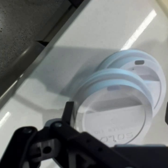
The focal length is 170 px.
please estimate depth for pixel (45, 153)
[mm]
Around 116 mm
Range to the top lid seen at (121, 113)? [mm]
Around 159 mm
Estimate how far from the lens pixel (55, 153) is. [mm]
Around 117 mm
I'd like the distance from the camera to pixel (147, 12). [mm]
Around 176 mm
Say how far pixel (38, 102) is from pixel (94, 44). [mm]
Around 78 mm
Camera distance of pixel (94, 44)? [mm]
Around 168 mm
How far off is pixel (16, 20) from whoever took this picture? [mm]
Around 922 mm
